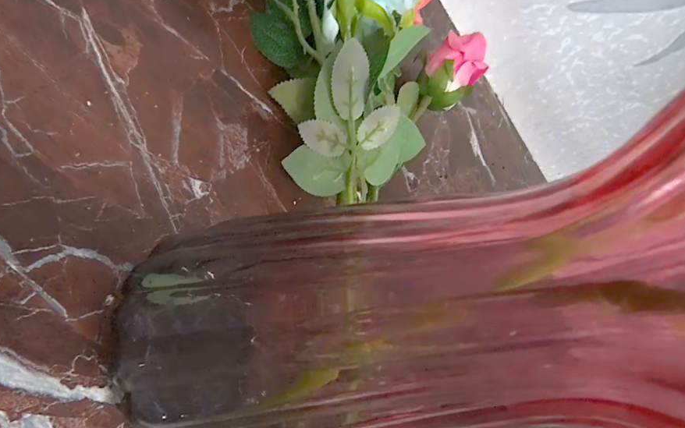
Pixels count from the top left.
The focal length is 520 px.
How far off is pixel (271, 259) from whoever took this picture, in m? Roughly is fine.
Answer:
0.17m.
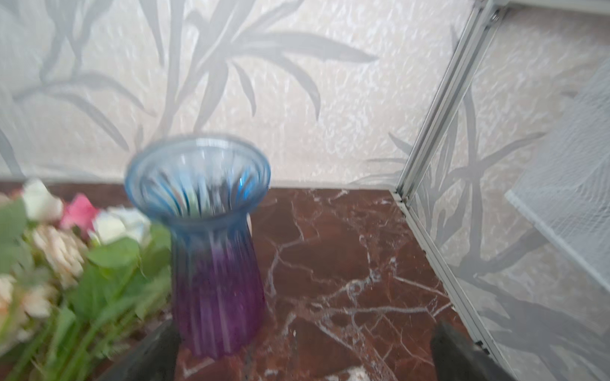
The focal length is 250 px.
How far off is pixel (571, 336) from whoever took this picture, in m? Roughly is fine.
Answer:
0.31m.
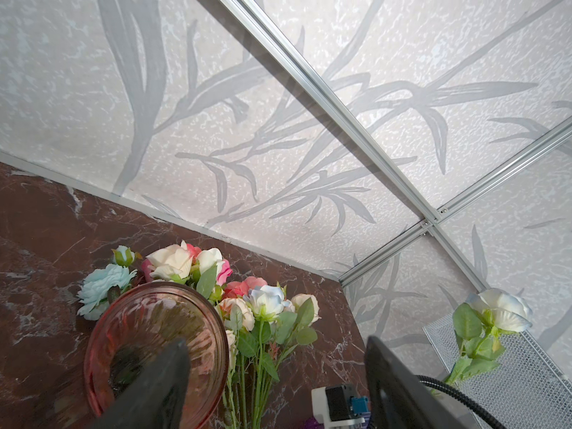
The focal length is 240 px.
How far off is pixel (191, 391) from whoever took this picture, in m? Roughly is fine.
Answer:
0.18m.
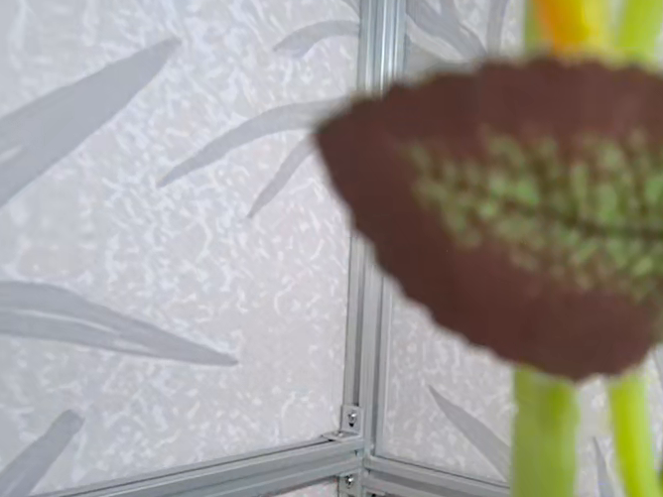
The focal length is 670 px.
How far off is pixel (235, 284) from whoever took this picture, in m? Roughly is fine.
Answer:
0.65m.
